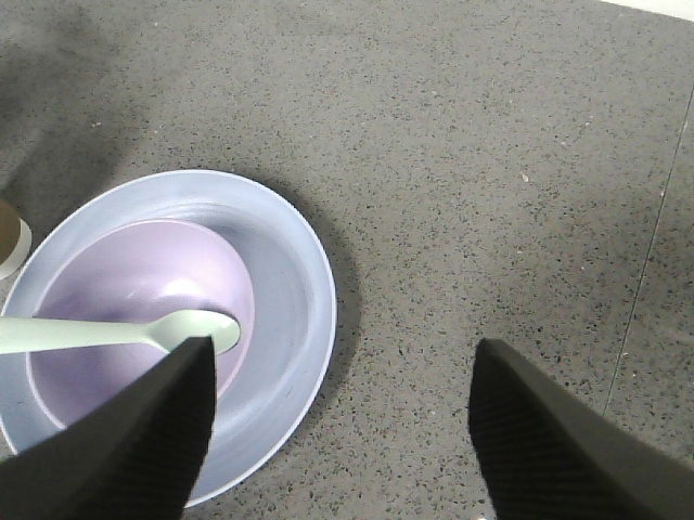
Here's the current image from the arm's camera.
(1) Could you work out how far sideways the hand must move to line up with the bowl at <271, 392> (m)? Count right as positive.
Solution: -0.045
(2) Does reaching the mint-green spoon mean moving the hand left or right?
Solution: left
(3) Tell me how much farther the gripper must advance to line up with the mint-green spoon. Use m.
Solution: 0.166
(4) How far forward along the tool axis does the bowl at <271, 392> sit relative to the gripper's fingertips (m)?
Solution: 0.177
